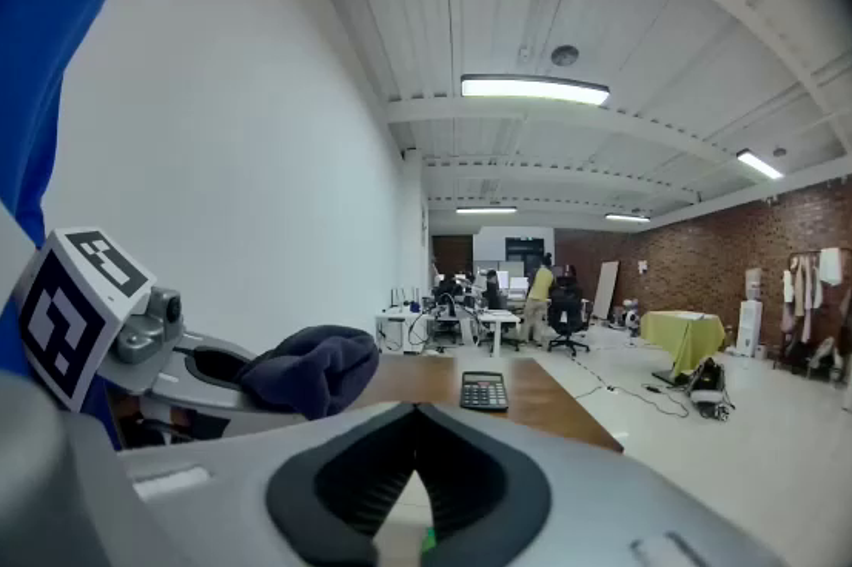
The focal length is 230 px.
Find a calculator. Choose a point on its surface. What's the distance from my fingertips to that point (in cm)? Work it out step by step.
Where the fingertips would meet: at (402, 398), depth: about 10.7 cm
Calculator: at (486, 390), depth: about 58.5 cm
Ahead = object depth - fingertip depth = 58.5 - 10.7 = 47.8 cm
Right of the fingertips: about 19.4 cm
Down from the fingertips: about 22.2 cm
Total distance = sqrt(ahead^2 + right^2 + down^2) = sqrt(47.8^2 + 19.4^2 + 22.2^2) = 56.2 cm
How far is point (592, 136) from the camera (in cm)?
225.2
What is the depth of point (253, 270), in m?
0.753
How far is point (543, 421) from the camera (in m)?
0.448
